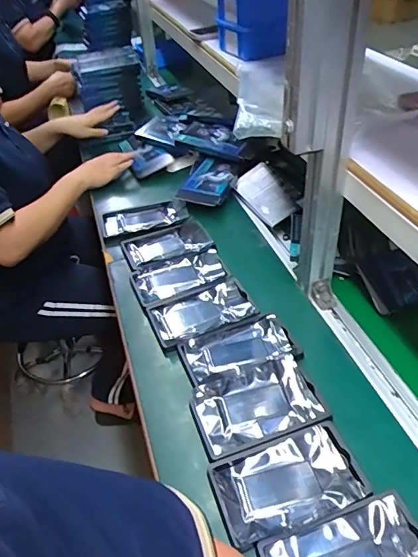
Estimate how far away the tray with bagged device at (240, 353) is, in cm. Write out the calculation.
Edges: (183, 363), (288, 334)
Actual span ≈ 15.7 cm
Apparent span = √((288 − 183)² + (363 − 334)²) = 109 px
Focal length ≈ 440 px
Distance from the camera = focal length × actual span ÷ apparent span = 440 × 15.7 ÷ 109 = 63.4 cm
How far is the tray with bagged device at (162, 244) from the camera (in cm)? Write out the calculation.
Edges: (126, 259), (205, 230)
Actual span ≈ 15.7 cm
Apparent span = √((205 − 126)² + (259 − 230)²) = 84 px
Distance from the camera = focal length × actual span ÷ apparent span = 440 × 15.7 ÷ 84 = 82.2 cm
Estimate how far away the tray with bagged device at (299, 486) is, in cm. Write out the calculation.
Edges: (220, 514), (353, 460)
Actual span ≈ 15.8 cm
Apparent span = √((353 − 220)² + (514 − 460)²) = 144 px
Distance from the camera = focal length × actual span ÷ apparent span = 440 × 15.8 ÷ 144 = 48.3 cm
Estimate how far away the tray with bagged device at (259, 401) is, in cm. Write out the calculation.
Edges: (197, 429), (311, 384)
Actual span ≈ 15.5 cm
Apparent span = √((311 − 197)² + (429 − 384)²) = 123 px
Distance from the camera = focal length × actual span ÷ apparent span = 440 × 15.5 ÷ 123 = 55.4 cm
